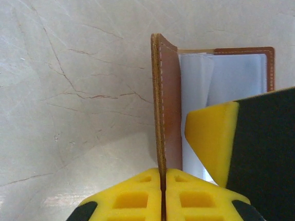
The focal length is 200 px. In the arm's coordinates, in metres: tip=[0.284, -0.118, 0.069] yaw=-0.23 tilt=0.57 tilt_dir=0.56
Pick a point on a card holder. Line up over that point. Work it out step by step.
Card holder: pixel (170, 92)
Where the gripper would land: (132, 150)
Error right in the image ≈ 0.010 m
Error up in the image ≈ 0.040 m
Image right, in the arm's axes = (cos(yaw), sin(yaw)) = (cos(-0.23), sin(-0.23)) = (0.974, -0.228)
Image up, in the arm's axes = (-sin(yaw), cos(yaw)) = (0.228, 0.974)
Move = error right × image right + error up × image up = 0.010 × (0.974, -0.228) + 0.040 × (0.228, 0.974) = (0.019, 0.037) m
Goal = tip + move = (0.284, -0.118) + (0.019, 0.037) = (0.303, -0.081) m
Distance to move = √(0.019² + 0.037²) = 0.042 m
Already lined up (within 0.02 m)? 0.042 ≥ 0.02, so no
